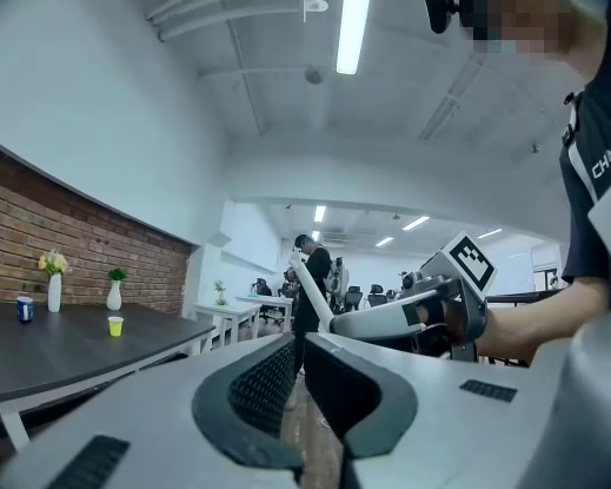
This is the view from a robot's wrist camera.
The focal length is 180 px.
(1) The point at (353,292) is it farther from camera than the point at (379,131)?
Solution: yep
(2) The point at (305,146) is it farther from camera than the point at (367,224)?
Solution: nope
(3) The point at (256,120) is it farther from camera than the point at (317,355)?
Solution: yep
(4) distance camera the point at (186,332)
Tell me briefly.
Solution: About 2.8 ft.
